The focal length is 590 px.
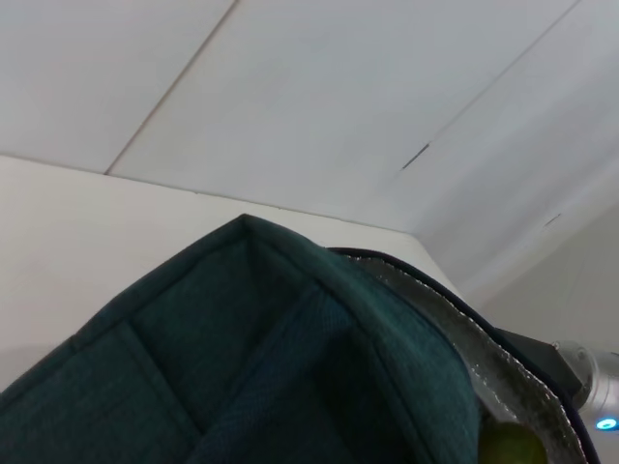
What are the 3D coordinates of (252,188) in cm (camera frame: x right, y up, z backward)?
(-5.2, 4.8, -61.0)

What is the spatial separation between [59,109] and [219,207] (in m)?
0.201

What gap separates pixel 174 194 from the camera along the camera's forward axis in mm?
536

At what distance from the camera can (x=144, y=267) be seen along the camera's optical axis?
1.431ft

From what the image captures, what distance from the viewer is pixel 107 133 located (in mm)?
444

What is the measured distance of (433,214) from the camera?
946mm

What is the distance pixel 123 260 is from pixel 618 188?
4.661ft

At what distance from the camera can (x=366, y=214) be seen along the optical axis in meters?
0.811

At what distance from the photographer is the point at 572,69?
0.777 meters

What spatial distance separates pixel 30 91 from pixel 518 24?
48.3 cm

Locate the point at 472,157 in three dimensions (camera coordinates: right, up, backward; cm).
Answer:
(23.9, 11.1, -83.9)

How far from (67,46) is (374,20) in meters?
0.252

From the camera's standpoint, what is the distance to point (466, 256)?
1.257 metres

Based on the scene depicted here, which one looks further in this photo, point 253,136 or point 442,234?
point 442,234

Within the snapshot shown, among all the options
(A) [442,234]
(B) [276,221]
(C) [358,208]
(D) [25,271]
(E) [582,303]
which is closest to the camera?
(D) [25,271]

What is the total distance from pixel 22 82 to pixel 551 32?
0.561m

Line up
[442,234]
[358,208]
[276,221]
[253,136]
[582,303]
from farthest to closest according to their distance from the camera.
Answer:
[582,303] > [442,234] > [358,208] > [276,221] > [253,136]

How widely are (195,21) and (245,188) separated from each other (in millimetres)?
221

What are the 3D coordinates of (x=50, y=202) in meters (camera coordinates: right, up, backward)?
(-0.175, 0.023, -0.413)

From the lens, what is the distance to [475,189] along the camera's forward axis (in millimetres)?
953

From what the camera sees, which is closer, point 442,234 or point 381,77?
point 381,77

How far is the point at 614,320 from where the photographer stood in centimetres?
170.6

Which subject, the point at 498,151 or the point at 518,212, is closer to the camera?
the point at 498,151
